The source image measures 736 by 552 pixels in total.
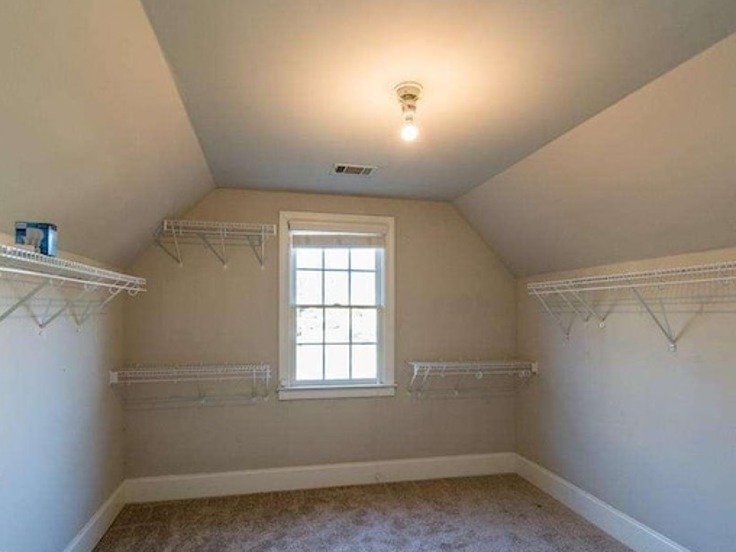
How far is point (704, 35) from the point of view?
1.53 meters

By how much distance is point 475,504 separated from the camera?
3370 mm

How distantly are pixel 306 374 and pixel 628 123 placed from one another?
278cm

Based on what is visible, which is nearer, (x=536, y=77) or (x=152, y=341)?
(x=536, y=77)

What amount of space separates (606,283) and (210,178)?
8.92 feet

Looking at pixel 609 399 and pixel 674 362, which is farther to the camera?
pixel 609 399

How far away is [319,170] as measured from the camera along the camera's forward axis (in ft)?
10.5

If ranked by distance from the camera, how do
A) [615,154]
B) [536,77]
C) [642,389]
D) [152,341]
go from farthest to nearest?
[152,341]
[642,389]
[615,154]
[536,77]

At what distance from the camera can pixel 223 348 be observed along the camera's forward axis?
12.0ft

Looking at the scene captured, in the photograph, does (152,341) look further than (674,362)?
Yes

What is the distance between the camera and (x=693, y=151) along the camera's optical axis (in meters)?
1.97

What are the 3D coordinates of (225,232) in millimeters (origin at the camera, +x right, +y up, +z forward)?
(-1051, 322, 3643)

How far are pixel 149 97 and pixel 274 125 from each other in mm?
647

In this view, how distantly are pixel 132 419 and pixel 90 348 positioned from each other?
87 cm

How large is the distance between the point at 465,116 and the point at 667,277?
1442 mm

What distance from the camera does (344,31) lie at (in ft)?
5.34

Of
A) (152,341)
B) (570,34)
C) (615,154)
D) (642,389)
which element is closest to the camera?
(570,34)

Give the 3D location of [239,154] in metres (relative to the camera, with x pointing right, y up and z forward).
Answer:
(-0.76, 0.72, 2.92)

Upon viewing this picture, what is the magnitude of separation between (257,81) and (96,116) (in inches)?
23.9

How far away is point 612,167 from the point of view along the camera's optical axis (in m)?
2.36

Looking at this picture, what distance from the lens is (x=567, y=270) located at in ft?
11.3

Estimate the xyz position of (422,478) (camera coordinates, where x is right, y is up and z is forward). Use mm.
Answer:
(436, -1614, 3859)

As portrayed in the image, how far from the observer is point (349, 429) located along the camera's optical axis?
3820mm
